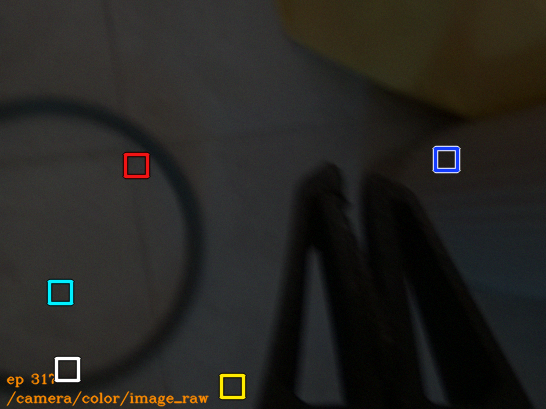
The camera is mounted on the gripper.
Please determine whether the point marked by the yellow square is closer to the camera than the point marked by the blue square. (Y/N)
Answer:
N
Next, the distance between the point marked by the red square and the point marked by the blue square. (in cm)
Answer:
roughly 27.5 centimetres
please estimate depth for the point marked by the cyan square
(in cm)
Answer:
That's 60.5 centimetres.
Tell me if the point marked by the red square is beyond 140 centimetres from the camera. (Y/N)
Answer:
N
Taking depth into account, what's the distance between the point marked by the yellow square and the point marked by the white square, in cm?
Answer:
About 14.8 centimetres apart.
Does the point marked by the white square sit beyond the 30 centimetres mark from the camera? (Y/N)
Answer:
Y
